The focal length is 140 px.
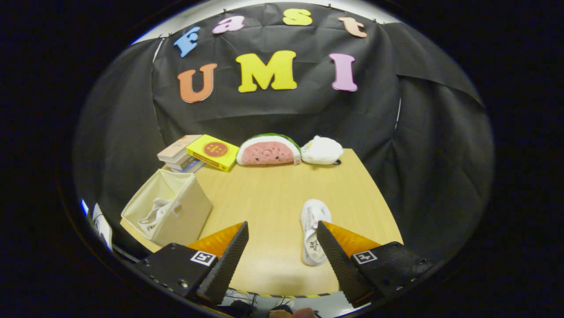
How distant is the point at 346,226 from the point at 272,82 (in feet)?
2.806

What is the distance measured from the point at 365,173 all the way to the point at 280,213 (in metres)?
0.433

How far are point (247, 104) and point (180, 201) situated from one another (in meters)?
0.717

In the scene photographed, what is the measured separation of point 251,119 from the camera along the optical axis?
824 mm

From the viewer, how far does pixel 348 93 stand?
0.709m

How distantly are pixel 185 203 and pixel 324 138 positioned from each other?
2.012ft

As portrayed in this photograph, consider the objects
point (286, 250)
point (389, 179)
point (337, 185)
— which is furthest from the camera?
point (389, 179)

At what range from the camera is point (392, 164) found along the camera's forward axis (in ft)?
2.687

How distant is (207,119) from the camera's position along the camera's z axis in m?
0.816

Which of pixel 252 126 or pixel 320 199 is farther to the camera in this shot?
pixel 252 126

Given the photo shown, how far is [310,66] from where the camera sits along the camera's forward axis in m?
0.630

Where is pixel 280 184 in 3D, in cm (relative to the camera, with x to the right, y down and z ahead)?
(-2.0, 10.2, 54.2)

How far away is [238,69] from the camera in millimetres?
642

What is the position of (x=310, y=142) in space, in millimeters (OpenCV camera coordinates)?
(116, -105, 665)

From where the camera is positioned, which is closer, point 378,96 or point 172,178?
point 172,178

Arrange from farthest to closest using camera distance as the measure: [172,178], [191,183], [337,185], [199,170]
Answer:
[199,170] > [337,185] > [172,178] > [191,183]

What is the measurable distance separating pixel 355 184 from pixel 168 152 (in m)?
0.944

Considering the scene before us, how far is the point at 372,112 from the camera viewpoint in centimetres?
76.3

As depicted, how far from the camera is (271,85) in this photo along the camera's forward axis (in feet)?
2.314

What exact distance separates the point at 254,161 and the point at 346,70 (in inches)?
31.66

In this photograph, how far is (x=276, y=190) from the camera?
512mm

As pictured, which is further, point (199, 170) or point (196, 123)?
point (196, 123)

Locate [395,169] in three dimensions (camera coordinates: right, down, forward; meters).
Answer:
(0.773, 0.062, 0.775)
